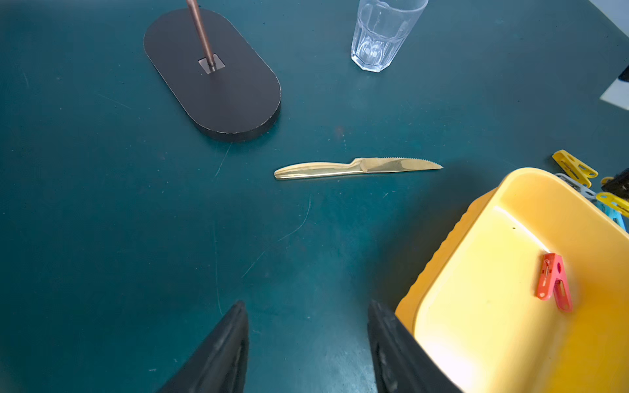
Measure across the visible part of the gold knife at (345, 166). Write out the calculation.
Real span ≈ 20.3 cm
Edges: (274, 171), (431, 161)
Apparent span = sqrt((431 - 274)^2 + (171 - 161)^2) = 157 px
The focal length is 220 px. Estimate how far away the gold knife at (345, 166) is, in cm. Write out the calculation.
Distance = focal length * real span / apparent span = 220 * 20.3 / 157 = 28.4 cm
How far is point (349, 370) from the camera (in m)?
0.200
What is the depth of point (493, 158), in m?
0.306
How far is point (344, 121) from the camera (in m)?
0.298
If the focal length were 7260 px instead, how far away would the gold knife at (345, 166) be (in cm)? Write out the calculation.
Distance = focal length * real span / apparent span = 7260 * 20.3 / 157 = 938.7 cm
